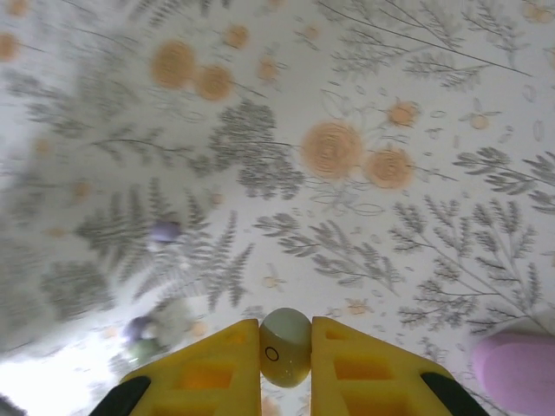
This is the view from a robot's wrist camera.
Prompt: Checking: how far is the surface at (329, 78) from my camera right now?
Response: 24.3 cm

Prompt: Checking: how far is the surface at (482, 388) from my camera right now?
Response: 21.3 cm

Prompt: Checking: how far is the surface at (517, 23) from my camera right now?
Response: 21.7 cm

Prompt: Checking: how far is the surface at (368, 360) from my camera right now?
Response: 7.1 cm

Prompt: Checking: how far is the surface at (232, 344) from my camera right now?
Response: 7.6 cm

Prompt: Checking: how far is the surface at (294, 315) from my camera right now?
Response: 9.0 cm

